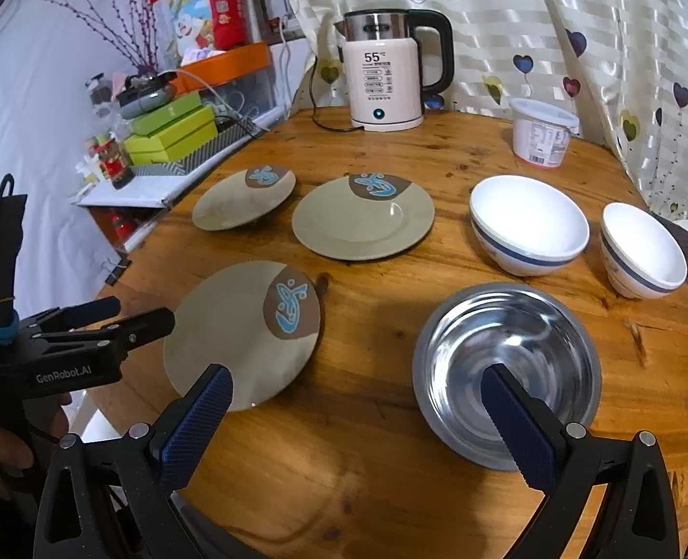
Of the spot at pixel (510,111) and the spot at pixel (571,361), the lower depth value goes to the spot at pixel (571,361).
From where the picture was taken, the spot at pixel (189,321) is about 25.3 cm away.
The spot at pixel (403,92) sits 44.3 cm from the camera.
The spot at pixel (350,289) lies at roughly 26.2 cm from the camera.
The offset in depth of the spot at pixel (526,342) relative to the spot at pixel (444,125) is -31.2 cm.
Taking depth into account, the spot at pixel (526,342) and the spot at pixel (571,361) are 4.0 cm apart.
